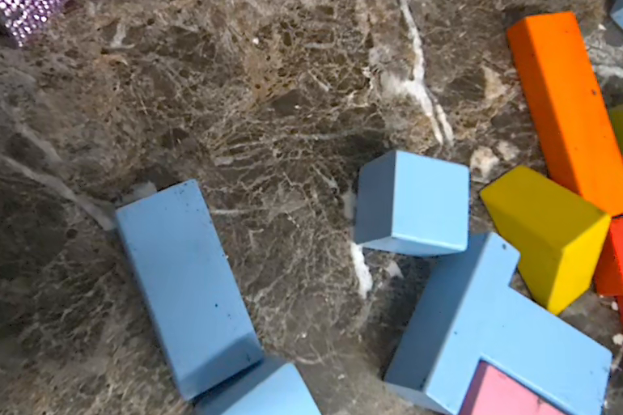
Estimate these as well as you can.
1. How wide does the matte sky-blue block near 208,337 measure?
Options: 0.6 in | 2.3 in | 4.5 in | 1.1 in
1.1 in
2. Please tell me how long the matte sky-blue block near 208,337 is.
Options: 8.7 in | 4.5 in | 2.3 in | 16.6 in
2.3 in
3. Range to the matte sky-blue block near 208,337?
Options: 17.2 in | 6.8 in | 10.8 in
6.8 in
